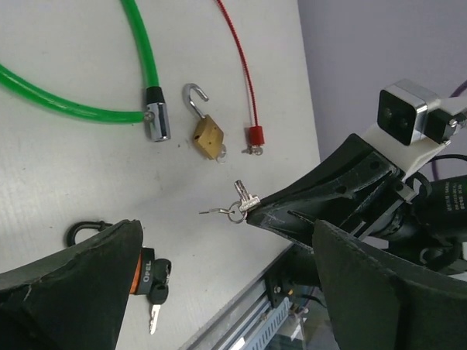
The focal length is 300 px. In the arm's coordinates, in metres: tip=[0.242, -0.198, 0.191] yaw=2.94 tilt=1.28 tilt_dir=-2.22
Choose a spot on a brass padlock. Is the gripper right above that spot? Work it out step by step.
Brass padlock: pixel (207, 132)
Going straight down, the gripper lands at: (56, 230)
Error right in the picture ≈ 0.169 m
Error up in the picture ≈ 0.129 m
Picture right, in the arm's axes = (cos(yaw), sin(yaw)) = (cos(2.94), sin(2.94)) = (-0.980, 0.200)
Picture up, in the arm's axes = (-sin(yaw), cos(yaw)) = (-0.200, -0.980)
Move = error right × picture right + error up × picture up = 0.169 × (-0.980, 0.200) + 0.129 × (-0.200, -0.980) = (-0.191, -0.093) m
New position = tip + move = (0.242, -0.198) + (-0.191, -0.093) = (0.051, -0.291) m
Distance to move = √((-0.191)² + (-0.093)²) = 0.212 m
Lined up (within 0.02 m)? 0.212 ≥ 0.02, so no
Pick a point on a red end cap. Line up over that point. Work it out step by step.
Red end cap: pixel (255, 137)
Going straight down, the gripper lands at: (56, 230)
Error right in the picture ≈ 0.289 m
Error up in the picture ≈ 0.157 m
Picture right, in the arm's axes = (cos(yaw), sin(yaw)) = (cos(2.94), sin(2.94)) = (-0.980, 0.200)
Picture up, in the arm's axes = (-sin(yaw), cos(yaw)) = (-0.200, -0.980)
Move = error right × picture right + error up × picture up = 0.289 × (-0.980, 0.200) + 0.157 × (-0.200, -0.980) = (-0.315, -0.096) m
New position = tip + move = (0.242, -0.198) + (-0.315, -0.096) = (-0.073, -0.294) m
Distance to move = √((-0.315)² + (-0.096)²) = 0.329 m
Lined up to begin with (within 0.02 m)? 0.329 ≥ 0.02, so no
